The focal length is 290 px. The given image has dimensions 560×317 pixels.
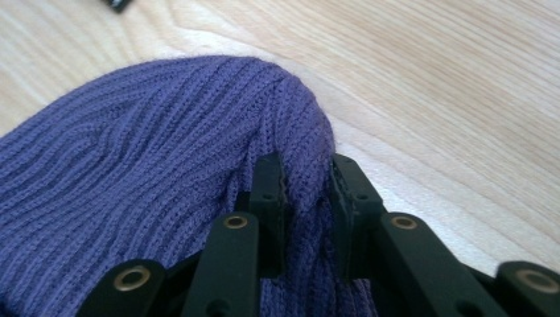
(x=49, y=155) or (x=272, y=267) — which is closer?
(x=272, y=267)

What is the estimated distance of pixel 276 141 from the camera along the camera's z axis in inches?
3.88

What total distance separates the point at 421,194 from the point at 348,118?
0.138 ft

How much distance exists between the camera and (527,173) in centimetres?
10.7

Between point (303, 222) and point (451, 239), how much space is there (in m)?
0.06

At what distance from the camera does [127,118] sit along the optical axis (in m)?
0.11

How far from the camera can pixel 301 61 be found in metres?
0.13

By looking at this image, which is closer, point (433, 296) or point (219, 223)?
point (433, 296)

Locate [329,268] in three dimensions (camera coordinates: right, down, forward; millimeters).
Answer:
(15, 34, 88)

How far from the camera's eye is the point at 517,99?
0.11m

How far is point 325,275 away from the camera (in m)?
0.09

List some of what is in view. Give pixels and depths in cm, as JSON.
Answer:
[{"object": "purple hat", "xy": [145, 164], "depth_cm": 10.8}]

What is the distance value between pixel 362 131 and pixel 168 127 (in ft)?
0.25

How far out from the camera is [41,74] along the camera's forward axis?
5.74 inches

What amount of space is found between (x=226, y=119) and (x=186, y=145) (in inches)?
0.69

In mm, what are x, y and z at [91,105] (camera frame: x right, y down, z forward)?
(-78, -22, 118)

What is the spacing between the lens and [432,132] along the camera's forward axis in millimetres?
115

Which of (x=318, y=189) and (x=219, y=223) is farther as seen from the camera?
(x=318, y=189)
